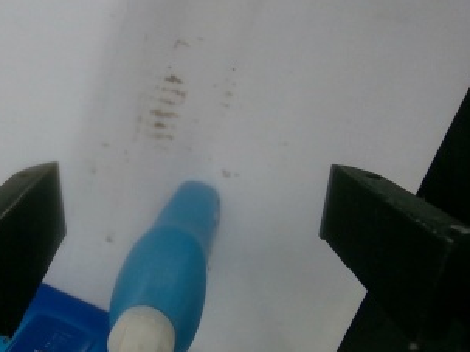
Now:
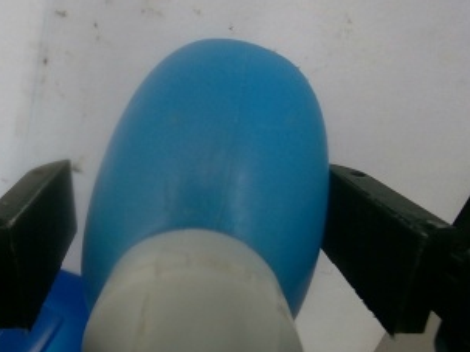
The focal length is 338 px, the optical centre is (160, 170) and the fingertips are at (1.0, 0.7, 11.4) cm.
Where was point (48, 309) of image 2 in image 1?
[84, 331]
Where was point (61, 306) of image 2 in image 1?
[93, 330]
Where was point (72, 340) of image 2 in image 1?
out of view
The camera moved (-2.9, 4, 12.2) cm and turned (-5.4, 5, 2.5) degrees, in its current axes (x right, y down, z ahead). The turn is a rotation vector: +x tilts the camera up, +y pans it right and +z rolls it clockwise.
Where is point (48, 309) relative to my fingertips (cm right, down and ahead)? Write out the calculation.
Same point in image 1: (84, 331)
Lens distortion: small, but the parallax is too slight for a reliable depth
Depth ≈ 22.7 cm
Right of the camera = (x − centre x) × depth ÷ focal length = (48 − 160) × 22.7 ÷ 338 = -7.5 cm
Down from the camera = (y − centre y) × depth ÷ focal length = (309 − 170) × 22.7 ÷ 338 = 9.3 cm
Offset = (right, down, depth) − fingertips = (-7.5, 9.3, 22.7) − (1.0, 0.7, 11.4) = (-8.5, 8.6, 11.3) cm
Between the fingers? no
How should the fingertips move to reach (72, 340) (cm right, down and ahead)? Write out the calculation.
Same point in image 1: out of view, so can't triangulate
Depth ≈ 21.1 cm
Right of the camera = (x − centre x) × depth ÷ focal length = (72 − 160) × 21.1 ÷ 338 = -5.5 cm
Down from the camera = (y − centre y) × depth ÷ focal length = (340 − 170) × 21.1 ÷ 338 = 10.6 cm
Offset = (right, down, depth) − fingertips = (-5.5, 10.6, 21.1) − (1.0, 0.7, 11.4) = (-6.5, 9.9, 9.7) cm
Between the fingers? no
